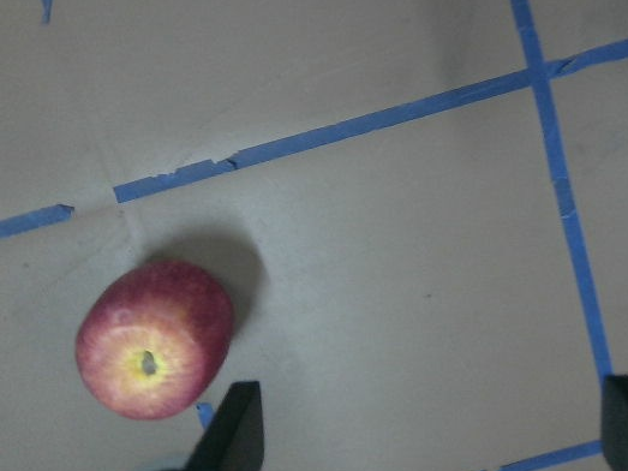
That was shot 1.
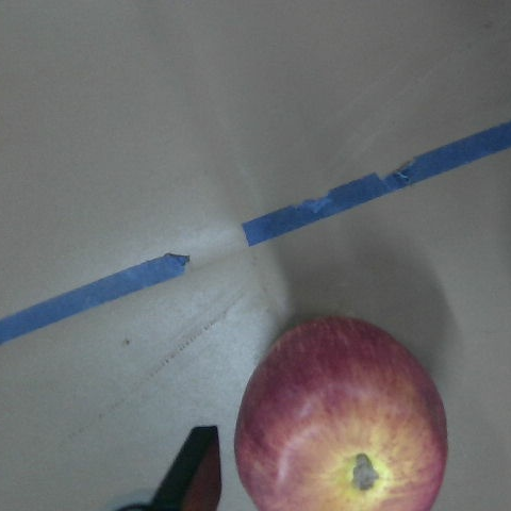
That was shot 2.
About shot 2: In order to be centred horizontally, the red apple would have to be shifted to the left.
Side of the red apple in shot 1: left.
